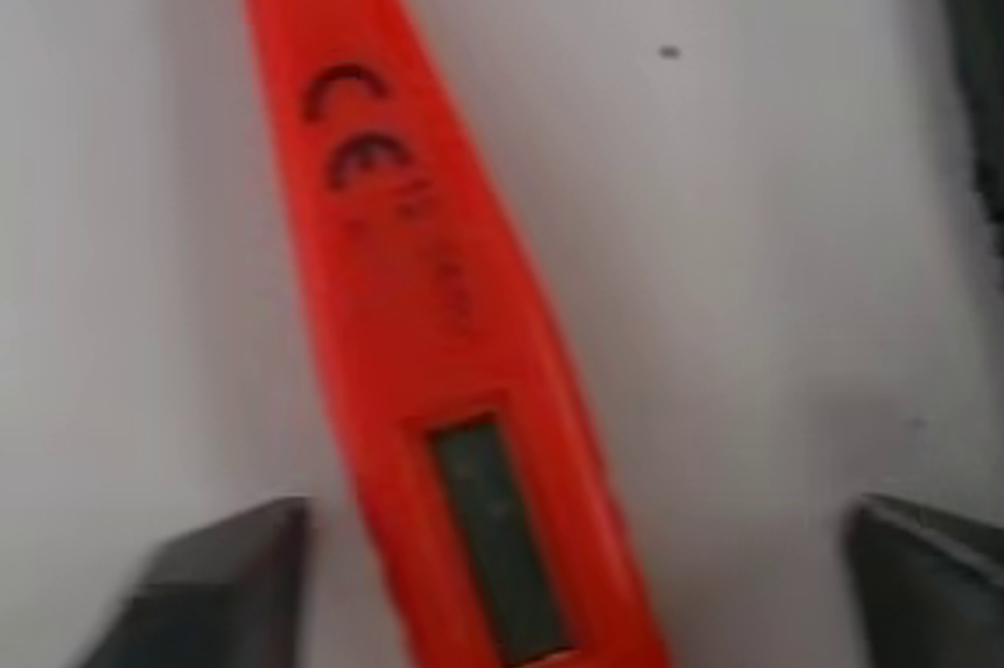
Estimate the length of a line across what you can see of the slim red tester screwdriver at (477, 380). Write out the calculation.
Real size ≈ 1.5 cm
Edge pixels: (338, 428), (564, 352)
Apparent size = √((564 - 338)² + (428 - 352)²) = 238 px
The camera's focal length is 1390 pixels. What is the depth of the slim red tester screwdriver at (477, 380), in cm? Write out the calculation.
Depth = focal length · real size / apparent size = 1390 · 1.5 / 238 = 8.8 cm
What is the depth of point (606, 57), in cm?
9.3
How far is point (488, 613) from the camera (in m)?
0.09
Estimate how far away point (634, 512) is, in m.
0.10
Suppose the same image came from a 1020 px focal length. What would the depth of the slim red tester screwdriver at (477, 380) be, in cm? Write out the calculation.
Depth = focal length · real size / apparent size = 1020 · 1.5 / 238 = 6.4 cm
